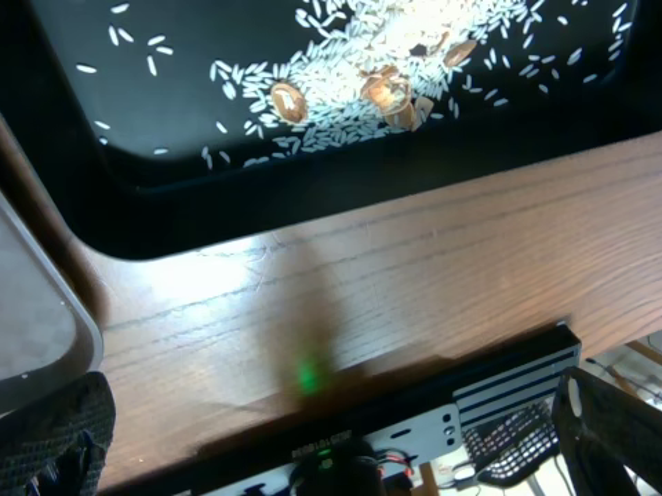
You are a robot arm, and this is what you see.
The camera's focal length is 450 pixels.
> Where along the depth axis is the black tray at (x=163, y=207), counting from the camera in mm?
197 mm
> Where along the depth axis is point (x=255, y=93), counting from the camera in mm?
187 mm
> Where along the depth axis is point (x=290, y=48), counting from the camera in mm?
180 mm
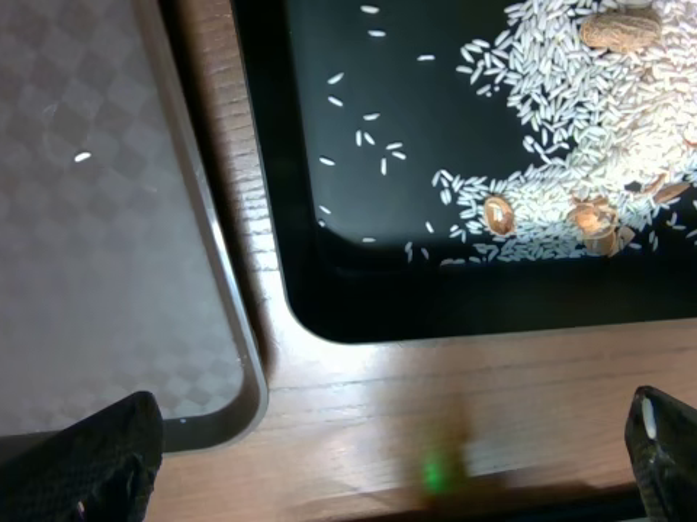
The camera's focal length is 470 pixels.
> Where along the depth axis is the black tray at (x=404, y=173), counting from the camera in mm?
200 mm
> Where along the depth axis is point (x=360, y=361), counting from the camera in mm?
257 mm
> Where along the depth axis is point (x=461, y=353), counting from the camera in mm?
254 mm
